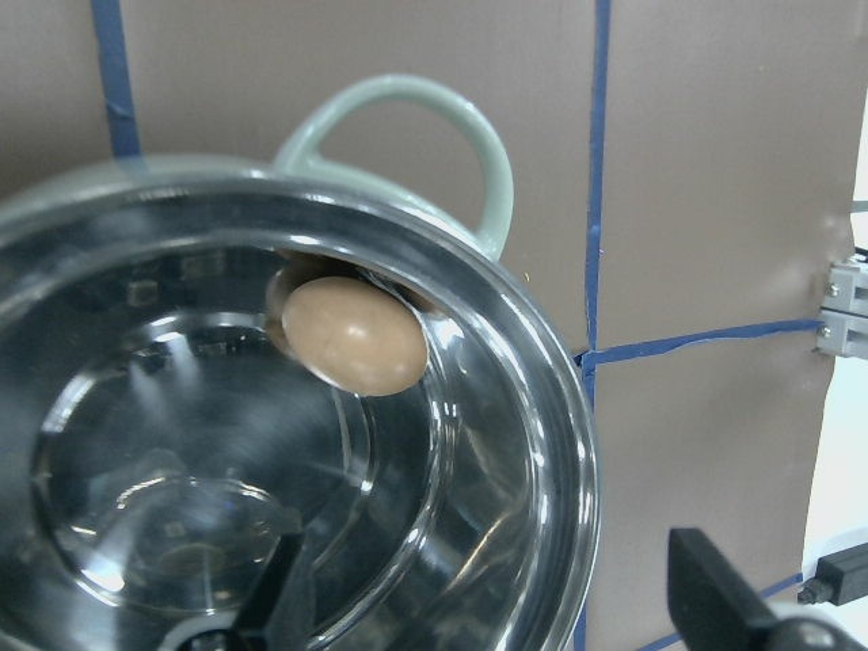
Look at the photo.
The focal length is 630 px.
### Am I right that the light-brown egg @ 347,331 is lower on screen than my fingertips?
No.

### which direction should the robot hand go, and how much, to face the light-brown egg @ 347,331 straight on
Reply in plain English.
1.9 inches left and 1.8 inches up, then it's aligned.

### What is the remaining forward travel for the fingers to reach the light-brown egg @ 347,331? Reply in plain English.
Roughly 3.7 inches.

